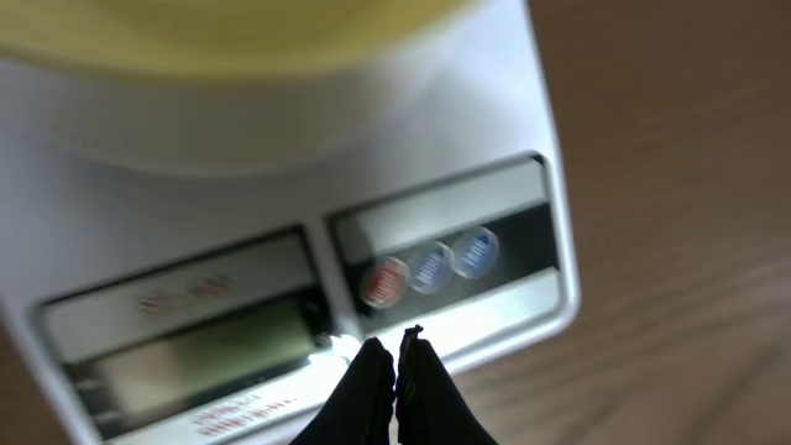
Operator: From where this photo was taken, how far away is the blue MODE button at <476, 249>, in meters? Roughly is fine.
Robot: 0.12 m
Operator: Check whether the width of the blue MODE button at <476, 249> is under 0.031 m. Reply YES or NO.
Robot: YES
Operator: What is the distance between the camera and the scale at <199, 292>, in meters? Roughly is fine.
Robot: 0.10 m
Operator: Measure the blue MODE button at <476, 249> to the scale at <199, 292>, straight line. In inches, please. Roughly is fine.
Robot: 3 in
